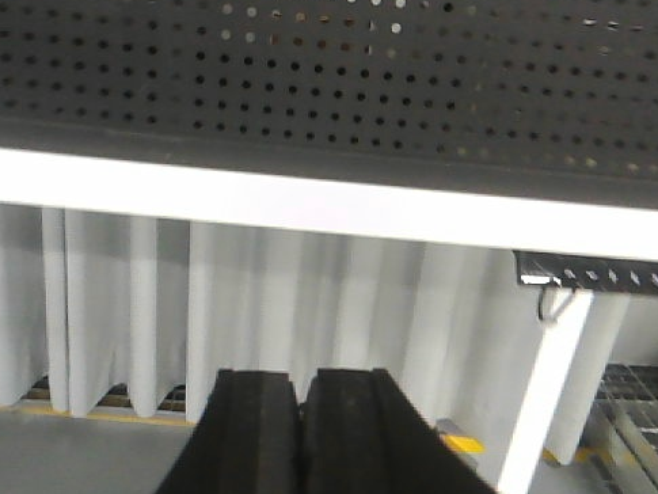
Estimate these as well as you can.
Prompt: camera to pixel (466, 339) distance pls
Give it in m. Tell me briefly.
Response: About 1.42 m from the camera.

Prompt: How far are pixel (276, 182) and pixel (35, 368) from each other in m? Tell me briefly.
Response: Just about 1.14 m.

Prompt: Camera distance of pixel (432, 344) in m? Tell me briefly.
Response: Estimated at 1.37 m.

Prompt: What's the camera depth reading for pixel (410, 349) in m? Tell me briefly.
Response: Roughly 1.40 m.

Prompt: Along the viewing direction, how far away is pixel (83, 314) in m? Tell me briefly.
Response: Roughly 1.30 m.

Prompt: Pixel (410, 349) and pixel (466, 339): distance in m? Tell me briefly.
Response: Roughly 0.12 m in a straight line.

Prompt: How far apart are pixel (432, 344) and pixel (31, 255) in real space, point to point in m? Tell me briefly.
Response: It's about 0.81 m.

